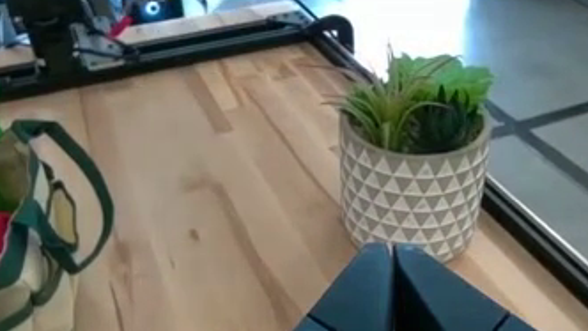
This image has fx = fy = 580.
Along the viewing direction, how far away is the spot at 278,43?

Estimated at 90.7 cm.

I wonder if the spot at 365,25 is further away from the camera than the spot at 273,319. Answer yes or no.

Yes

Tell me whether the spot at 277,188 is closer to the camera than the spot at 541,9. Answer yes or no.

Yes

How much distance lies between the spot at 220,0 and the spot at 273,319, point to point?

About 310.6 cm.

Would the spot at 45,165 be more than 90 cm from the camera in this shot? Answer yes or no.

No

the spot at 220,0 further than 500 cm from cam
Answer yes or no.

No

